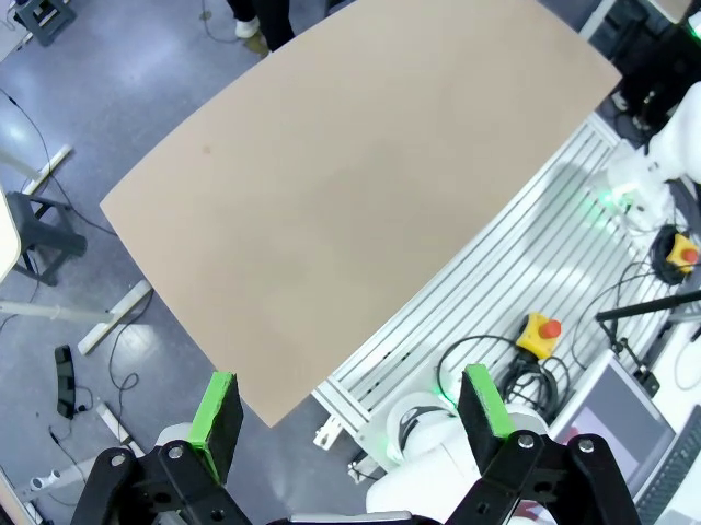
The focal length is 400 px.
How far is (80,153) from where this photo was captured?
1.753 meters

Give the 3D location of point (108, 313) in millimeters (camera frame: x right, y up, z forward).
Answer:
(-1041, -185, 1515)

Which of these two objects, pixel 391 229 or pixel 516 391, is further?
pixel 516 391

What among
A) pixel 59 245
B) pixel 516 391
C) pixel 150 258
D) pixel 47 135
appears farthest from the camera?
pixel 47 135

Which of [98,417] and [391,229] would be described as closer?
[391,229]

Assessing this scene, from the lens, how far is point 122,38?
1.890 m

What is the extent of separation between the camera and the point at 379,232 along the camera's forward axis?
0.724m

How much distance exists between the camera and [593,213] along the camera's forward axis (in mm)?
868

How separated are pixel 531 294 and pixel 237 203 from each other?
66.5cm

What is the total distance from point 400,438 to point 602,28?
250.7 centimetres

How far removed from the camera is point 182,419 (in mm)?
1517

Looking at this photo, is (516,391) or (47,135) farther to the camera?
(47,135)

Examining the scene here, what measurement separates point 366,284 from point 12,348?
208.0 centimetres

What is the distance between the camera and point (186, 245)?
0.726 meters

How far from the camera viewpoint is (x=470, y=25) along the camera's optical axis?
81.1 cm

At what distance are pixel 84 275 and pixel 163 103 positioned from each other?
0.956 metres

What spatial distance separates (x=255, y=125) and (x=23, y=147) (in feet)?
6.989

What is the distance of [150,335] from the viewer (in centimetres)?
158.2

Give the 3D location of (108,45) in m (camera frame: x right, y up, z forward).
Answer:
(-1.498, 1.417, 1.886)

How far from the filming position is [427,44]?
0.800m

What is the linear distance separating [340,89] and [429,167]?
25.5cm

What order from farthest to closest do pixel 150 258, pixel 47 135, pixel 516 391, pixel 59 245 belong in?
1. pixel 47 135
2. pixel 59 245
3. pixel 516 391
4. pixel 150 258

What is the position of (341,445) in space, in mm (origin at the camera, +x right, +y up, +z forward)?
(-27, -705, 1501)
